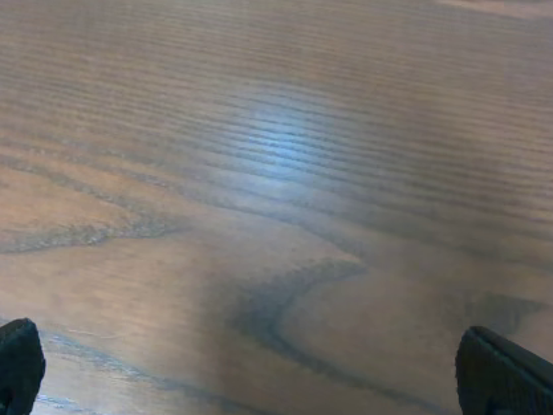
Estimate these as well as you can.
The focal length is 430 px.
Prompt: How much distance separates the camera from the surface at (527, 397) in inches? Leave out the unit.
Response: 3.0

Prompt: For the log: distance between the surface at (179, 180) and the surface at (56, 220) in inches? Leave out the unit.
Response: 2.3

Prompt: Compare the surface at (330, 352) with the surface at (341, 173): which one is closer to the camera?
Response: surface at (330, 352)

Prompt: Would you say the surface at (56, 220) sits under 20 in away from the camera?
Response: Yes.

